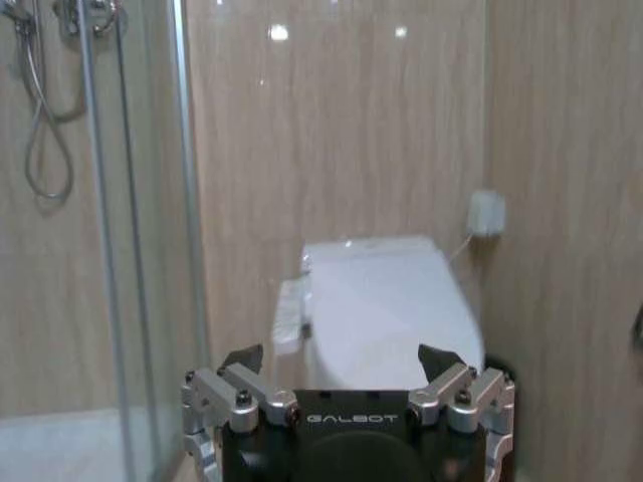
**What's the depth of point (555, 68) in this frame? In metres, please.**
0.856

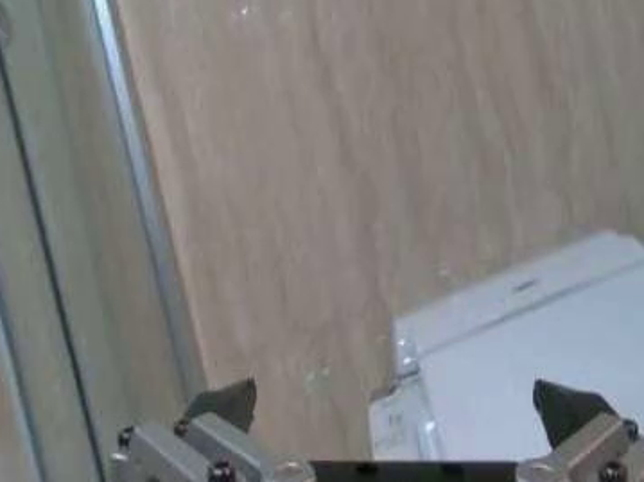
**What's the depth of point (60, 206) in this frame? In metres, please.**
1.098

